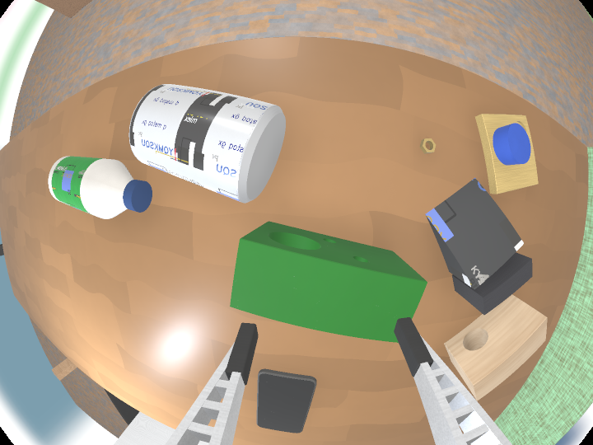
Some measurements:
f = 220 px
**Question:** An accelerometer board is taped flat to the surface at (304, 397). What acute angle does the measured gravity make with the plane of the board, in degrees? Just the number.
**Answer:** 90

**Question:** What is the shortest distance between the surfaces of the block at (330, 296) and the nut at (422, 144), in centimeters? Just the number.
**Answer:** 9

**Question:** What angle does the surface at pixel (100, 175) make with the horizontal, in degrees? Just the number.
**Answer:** 44

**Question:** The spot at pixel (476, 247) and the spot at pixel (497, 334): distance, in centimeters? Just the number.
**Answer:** 11

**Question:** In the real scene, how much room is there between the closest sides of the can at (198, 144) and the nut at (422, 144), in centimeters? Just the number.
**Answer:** 12

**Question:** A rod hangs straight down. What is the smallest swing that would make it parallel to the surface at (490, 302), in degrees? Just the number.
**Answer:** 90

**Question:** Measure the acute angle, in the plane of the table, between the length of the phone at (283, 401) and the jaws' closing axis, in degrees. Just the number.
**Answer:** 82

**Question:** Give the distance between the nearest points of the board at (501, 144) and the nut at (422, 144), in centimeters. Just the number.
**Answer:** 7

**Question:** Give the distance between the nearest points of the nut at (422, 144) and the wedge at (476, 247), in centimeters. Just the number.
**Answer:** 5

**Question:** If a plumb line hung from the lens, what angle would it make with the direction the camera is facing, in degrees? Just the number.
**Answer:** 10

